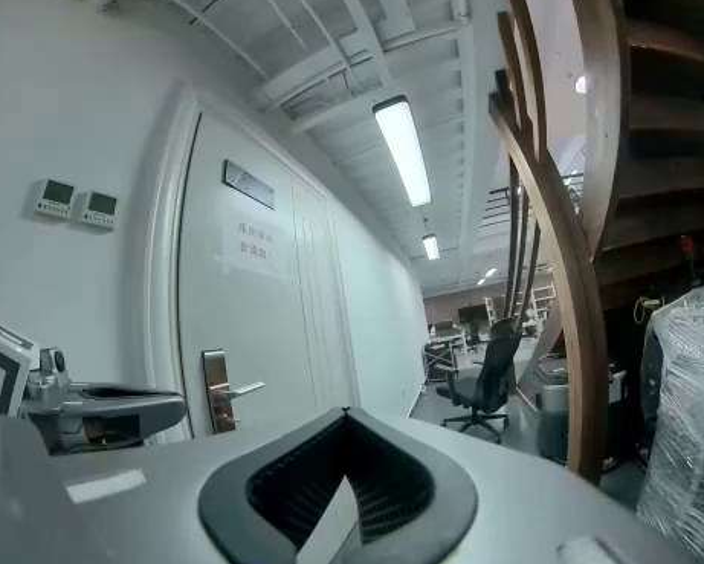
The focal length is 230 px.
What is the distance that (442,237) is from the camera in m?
3.601

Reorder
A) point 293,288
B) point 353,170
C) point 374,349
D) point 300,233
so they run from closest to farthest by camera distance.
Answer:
point 293,288 < point 300,233 < point 374,349 < point 353,170

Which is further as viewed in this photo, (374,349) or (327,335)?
(374,349)

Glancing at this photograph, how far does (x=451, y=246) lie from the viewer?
366.4 centimetres

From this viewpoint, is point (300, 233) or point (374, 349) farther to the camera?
point (374, 349)

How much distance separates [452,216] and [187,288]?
3148 millimetres

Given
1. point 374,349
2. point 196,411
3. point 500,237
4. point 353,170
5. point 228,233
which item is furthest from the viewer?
point 500,237

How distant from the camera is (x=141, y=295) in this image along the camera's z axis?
40.9cm

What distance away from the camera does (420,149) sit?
1.326m

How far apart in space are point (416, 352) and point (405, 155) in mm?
2525

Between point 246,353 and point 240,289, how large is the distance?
208 mm

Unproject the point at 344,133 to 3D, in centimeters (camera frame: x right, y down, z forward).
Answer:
(-5.4, -105.8, 150.9)

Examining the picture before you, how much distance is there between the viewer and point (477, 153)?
4.953 ft

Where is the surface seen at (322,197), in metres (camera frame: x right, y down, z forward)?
(-0.182, -0.532, 1.419)

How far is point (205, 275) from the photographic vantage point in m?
0.600

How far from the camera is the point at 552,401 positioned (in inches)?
37.89

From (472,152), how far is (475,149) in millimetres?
66

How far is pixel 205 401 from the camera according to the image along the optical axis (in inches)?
19.49

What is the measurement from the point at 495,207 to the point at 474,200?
1491 millimetres

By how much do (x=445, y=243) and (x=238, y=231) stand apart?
3.578 meters

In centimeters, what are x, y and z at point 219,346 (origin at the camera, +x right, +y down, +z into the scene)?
(-37.9, 17.7, 58.5)

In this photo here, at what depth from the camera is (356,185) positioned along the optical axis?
213.4 cm

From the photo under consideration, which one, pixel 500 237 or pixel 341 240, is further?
pixel 500 237
